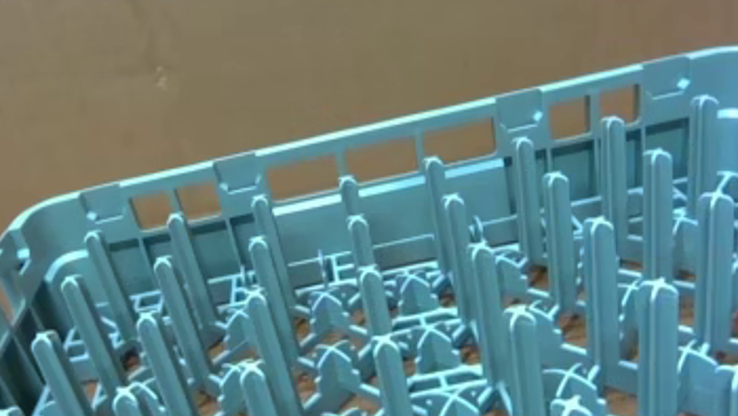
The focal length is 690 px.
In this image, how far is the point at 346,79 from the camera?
588 mm

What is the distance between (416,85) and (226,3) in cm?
17.4

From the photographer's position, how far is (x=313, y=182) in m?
0.499

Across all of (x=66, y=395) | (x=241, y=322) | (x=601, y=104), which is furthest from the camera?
(x=601, y=104)

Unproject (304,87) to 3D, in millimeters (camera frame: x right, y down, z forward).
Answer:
(-57, -103, 588)

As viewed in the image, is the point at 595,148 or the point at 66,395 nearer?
the point at 66,395

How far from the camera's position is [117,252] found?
0.448 m

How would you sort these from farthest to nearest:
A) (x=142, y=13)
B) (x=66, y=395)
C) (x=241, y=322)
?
(x=142, y=13), (x=241, y=322), (x=66, y=395)

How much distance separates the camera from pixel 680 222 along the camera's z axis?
1.416ft

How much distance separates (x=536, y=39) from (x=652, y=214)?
240 mm

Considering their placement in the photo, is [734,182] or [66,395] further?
[734,182]

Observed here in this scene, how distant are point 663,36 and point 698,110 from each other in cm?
15.7

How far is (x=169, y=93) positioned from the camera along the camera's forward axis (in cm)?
58.0

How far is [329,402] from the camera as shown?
1.235 feet

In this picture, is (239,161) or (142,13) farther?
(142,13)

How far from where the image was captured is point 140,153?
1.972 ft

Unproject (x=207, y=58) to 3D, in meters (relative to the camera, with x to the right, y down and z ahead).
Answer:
(-0.138, -0.127, 0.570)

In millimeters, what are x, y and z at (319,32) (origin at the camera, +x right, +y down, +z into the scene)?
(-42, -145, 569)

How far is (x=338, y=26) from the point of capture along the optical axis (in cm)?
56.8

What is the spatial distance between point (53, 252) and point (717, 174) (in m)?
0.436

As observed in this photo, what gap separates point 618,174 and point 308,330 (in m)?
0.221

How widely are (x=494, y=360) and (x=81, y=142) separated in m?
0.422

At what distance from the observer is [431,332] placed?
0.398m
